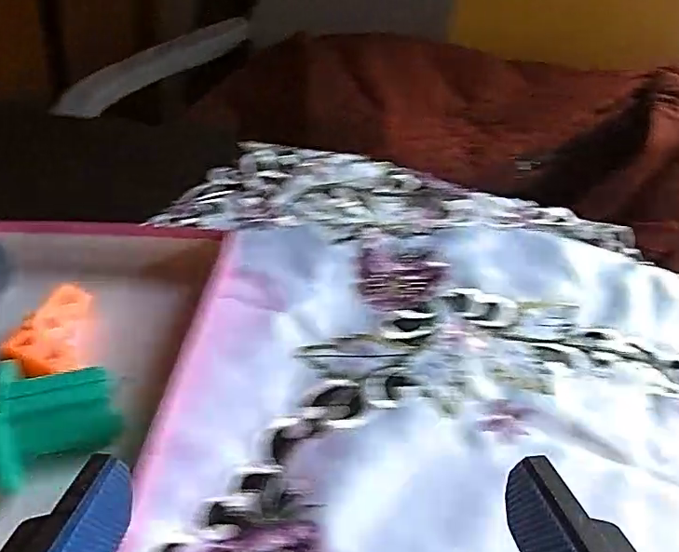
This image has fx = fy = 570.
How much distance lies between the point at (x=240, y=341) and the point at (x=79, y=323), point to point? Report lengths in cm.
9.4 cm

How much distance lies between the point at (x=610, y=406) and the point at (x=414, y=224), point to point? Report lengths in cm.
19.7 cm

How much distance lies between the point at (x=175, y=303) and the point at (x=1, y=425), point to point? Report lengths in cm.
14.0 cm

